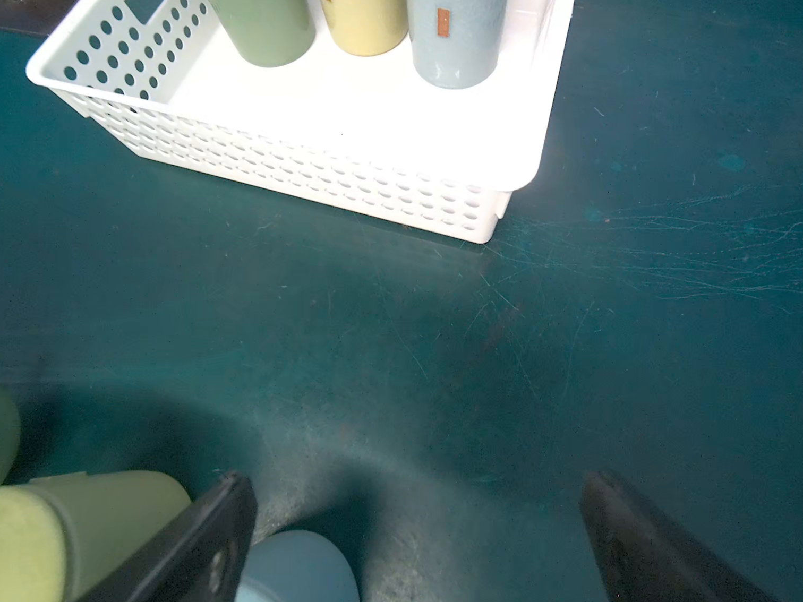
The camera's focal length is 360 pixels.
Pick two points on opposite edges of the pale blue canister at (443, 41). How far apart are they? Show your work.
True size ~ 7.4 cm
Endpoints: (411, 41), (500, 41)
Apparent size = 500 - 411 = 89 px
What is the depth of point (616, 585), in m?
0.084
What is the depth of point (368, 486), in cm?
22.5
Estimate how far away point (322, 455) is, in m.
0.232
